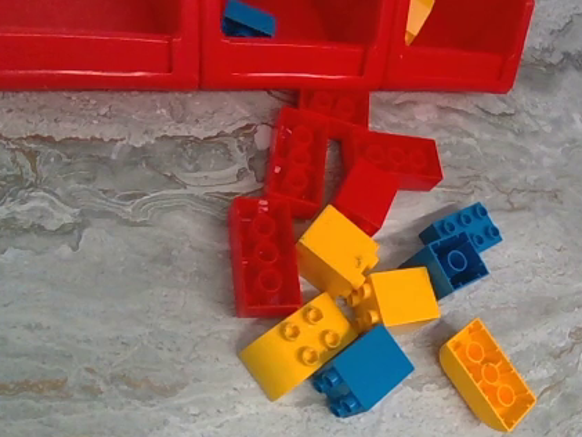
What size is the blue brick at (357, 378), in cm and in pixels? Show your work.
Physical size ≈ 4.8 cm
Edge pixels: (329, 400), (399, 346)
Apparent size = √((399 - 329)² + (400 - 346)²) = 88 px
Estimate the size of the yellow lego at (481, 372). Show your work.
Physical size ≈ 6.3 cm
Edge pixels: (455, 336), (518, 424)
Apparent size = √((518 - 455)² + (424 - 336)²) = 108 px
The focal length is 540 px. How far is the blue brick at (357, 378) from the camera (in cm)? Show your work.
Depth = focal length · physical size / apparent size = 540 · 4.8 / 88 = 29.5 cm
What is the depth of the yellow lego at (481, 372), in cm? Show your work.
Depth = focal length · physical size / apparent size = 540 · 6.3 / 108 = 31.5 cm
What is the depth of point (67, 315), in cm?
26.3
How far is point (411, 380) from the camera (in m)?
0.328
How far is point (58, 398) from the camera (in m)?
0.248
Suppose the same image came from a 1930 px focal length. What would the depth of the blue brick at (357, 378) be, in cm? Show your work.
Depth = focal length · physical size / apparent size = 1930 · 4.8 / 88 = 105.3 cm
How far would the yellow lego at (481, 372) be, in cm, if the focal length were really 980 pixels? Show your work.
Depth = focal length · physical size / apparent size = 980 · 6.3 / 108 = 57.2 cm
